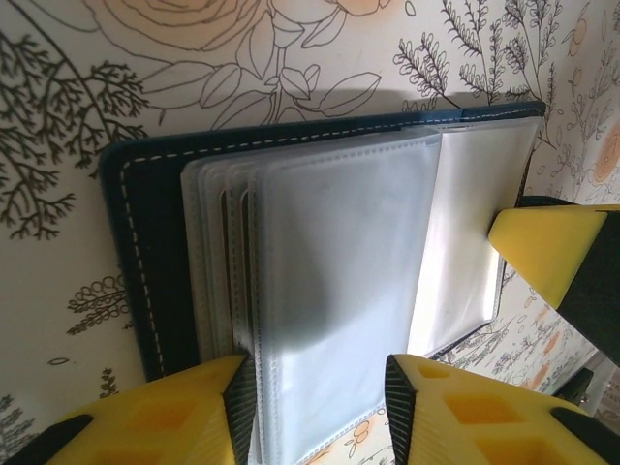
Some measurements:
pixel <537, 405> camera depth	0.063 meters
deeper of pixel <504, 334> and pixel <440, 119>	pixel <504, 334>
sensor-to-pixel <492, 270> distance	0.170 meters
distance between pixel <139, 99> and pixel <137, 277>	0.035 meters
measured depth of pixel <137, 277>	0.077 meters
